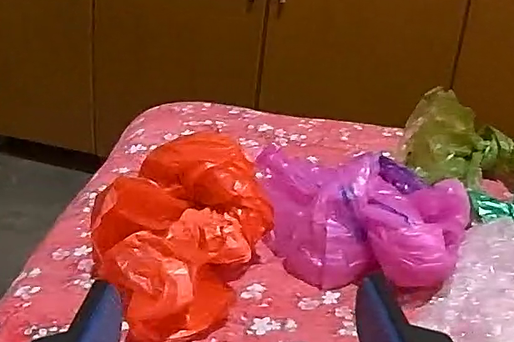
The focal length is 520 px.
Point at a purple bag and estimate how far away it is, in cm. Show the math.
Pixel: (360, 215)
Endpoints: (355, 280), (365, 154)
Size in pixels = √((365 − 355)² + (280 − 154)²) = 126 px
Actual size ≈ 6.6 cm
Distance from the camera = focal length × actual size / size in pixels = 520 × 6.6 / 126 = 27.2 cm
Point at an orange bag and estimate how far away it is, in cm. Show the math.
Pixel: (169, 231)
Endpoints: (99, 277), (268, 201)
Size in pixels = √((268 − 99)² + (277 − 201)²) = 185 px
Actual size ≈ 8.7 cm
Distance from the camera = focal length × actual size / size in pixels = 520 × 8.7 / 185 = 24.5 cm
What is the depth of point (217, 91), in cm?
106.8
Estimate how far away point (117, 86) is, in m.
1.115
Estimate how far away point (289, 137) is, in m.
0.397
